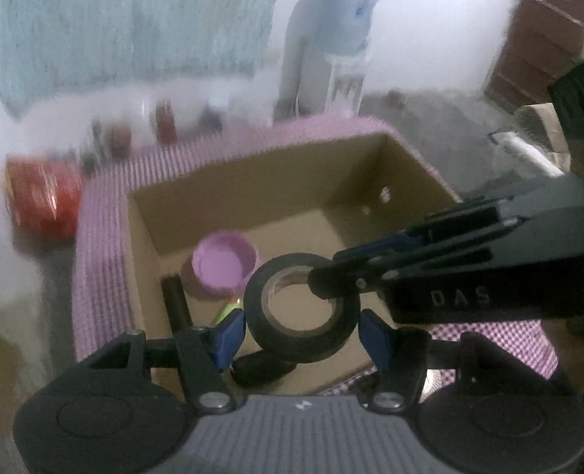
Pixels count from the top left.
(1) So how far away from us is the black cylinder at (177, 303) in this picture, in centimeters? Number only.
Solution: 28.1
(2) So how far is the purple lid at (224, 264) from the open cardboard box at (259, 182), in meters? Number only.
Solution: 0.099
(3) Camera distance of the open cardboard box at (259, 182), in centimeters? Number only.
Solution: 32.2
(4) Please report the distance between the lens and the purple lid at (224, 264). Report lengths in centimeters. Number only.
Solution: 32.3
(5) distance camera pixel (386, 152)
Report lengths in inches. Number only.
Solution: 13.9
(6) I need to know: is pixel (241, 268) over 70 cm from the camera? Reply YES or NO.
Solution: NO.
